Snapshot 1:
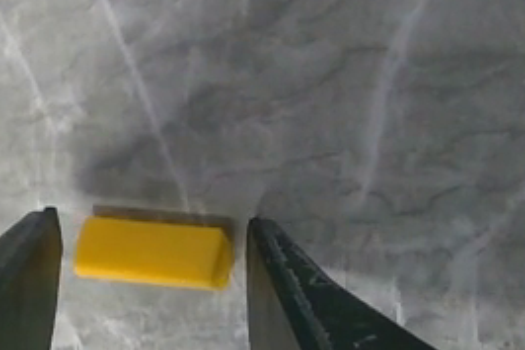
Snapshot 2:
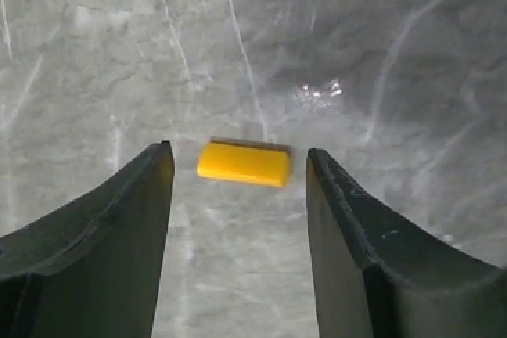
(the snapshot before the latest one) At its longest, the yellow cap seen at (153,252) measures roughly 3.2 cm.
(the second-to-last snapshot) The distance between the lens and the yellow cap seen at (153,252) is 15.3 cm.
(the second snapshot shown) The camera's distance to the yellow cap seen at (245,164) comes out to 18.6 cm.
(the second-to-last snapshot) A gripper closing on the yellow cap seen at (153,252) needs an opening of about 1.3 cm.
